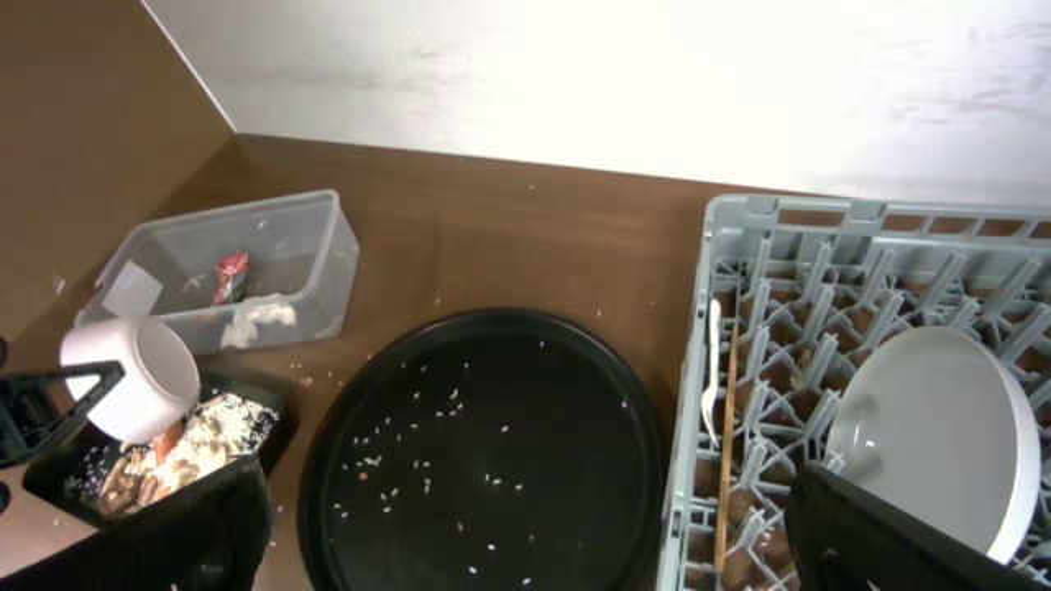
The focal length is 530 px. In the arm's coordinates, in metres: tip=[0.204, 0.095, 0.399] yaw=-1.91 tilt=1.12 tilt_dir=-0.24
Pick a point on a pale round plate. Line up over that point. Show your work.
Pale round plate: pixel (931, 435)
Going straight down, the gripper lands: below the image
Gap right in the image ≈ 0.232 m
Gap up in the image ≈ 0.125 m
Image right, in the arm's axes = (cos(yaw), sin(yaw)) = (cos(-1.91), sin(-1.91)) = (-0.333, -0.943)
Image up, in the arm's axes = (-sin(yaw), cos(yaw)) = (0.943, -0.333)
Move = gap right × image right + gap up × image up = 0.232 × (-0.333, -0.943) + 0.125 × (0.943, -0.333) = (0.041, -0.260) m
Target = tip + move = (0.204, 0.095) + (0.041, -0.260) = (0.245, -0.165) m
Distance to move = √(0.041² + (-0.260)²) = 0.263 m
Lined up already (within 0.02 m)? 0.263 ≥ 0.02, so no
